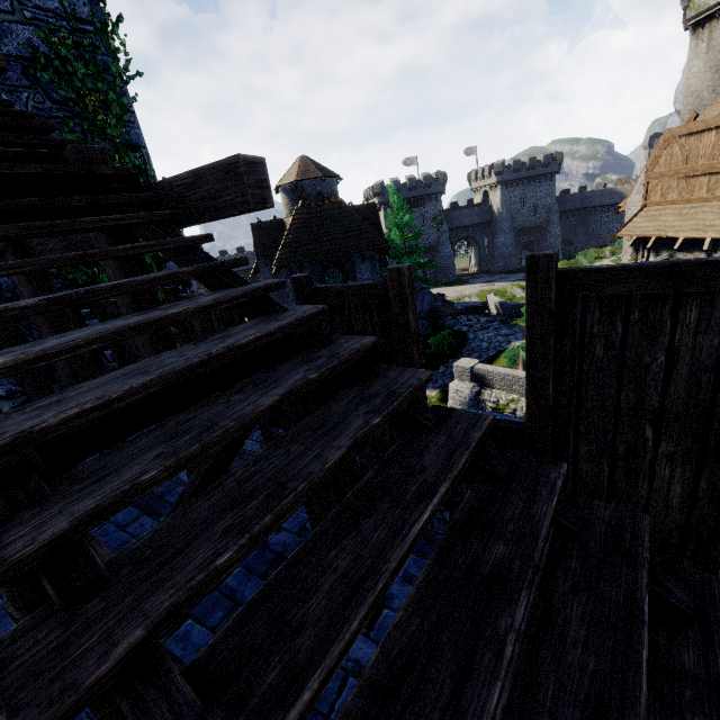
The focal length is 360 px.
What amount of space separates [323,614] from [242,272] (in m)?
64.6

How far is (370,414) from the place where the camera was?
1634 mm

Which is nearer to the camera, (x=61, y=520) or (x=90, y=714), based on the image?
(x=61, y=520)

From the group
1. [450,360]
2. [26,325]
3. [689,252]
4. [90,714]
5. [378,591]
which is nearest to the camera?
[378,591]

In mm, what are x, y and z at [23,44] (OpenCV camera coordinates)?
(-5751, -5386, 6145)

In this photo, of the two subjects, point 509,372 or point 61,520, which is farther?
point 509,372

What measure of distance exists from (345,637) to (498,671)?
1.45 feet

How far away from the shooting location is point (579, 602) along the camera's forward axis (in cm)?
130

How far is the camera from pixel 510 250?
61.8m

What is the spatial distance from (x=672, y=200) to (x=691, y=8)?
35.8 metres

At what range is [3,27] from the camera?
5949 mm

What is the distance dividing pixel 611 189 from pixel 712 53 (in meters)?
27.0

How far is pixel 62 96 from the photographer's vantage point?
6605mm

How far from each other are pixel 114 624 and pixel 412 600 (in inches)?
34.3

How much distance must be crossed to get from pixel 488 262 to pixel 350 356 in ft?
233

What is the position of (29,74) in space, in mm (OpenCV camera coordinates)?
(-5725, -4945, 6242)

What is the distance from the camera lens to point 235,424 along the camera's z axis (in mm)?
1400

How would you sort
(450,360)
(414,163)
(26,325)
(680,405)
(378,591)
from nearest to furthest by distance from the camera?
1. (378,591)
2. (680,405)
3. (26,325)
4. (450,360)
5. (414,163)

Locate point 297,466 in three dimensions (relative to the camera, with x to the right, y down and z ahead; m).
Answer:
(-0.24, 0.40, 1.36)

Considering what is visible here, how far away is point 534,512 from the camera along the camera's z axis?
1.48 metres

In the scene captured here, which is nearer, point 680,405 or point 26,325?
point 680,405

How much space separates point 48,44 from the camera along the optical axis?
6.40 meters

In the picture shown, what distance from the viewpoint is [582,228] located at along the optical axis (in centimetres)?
6400
